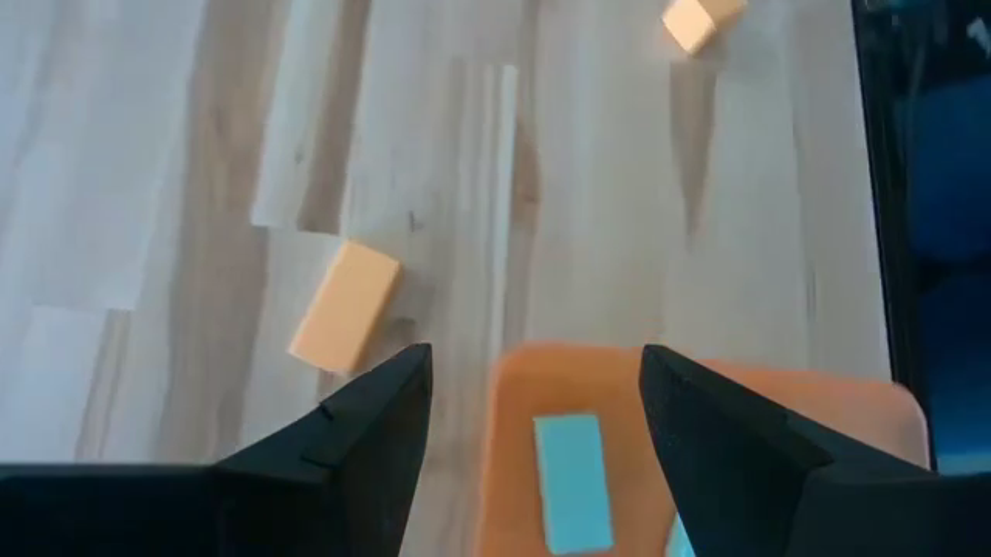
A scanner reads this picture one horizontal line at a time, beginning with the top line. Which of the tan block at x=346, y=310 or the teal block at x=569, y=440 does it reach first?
the tan block
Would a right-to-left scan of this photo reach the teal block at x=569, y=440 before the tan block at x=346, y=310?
yes
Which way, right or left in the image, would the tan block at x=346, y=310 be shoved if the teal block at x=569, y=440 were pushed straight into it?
left
